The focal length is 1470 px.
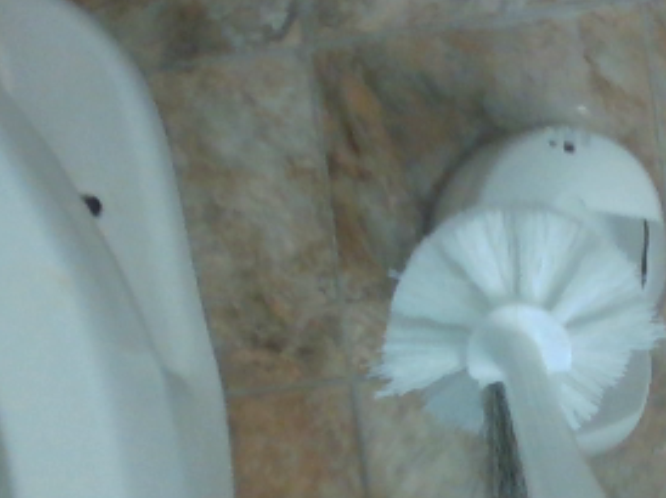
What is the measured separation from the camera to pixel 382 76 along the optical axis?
0.867 m

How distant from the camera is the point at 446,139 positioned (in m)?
0.861

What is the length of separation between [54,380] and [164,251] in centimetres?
36.3

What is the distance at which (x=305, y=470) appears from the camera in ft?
2.821

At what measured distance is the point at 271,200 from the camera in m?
0.870

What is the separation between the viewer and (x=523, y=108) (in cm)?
85.8

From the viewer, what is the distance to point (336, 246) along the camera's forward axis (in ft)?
2.837

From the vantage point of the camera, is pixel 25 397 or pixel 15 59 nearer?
pixel 25 397

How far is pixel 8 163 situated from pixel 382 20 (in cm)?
40.1

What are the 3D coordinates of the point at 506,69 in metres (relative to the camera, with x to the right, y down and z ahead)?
(0.101, -0.105, 0.860)

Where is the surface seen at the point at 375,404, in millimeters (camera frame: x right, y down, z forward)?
(25, 91, 857)

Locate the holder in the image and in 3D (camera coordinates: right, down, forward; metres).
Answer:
[584, 163], at (0.117, -0.039, 0.684)

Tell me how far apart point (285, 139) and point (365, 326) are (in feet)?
0.396

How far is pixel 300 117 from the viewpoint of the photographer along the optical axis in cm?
87.1

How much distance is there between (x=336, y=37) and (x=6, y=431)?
0.432 meters

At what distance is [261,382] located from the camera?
2.838ft

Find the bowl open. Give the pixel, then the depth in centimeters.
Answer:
(76, 365), 49.6 centimeters

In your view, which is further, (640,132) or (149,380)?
(640,132)

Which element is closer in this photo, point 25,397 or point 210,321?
point 25,397
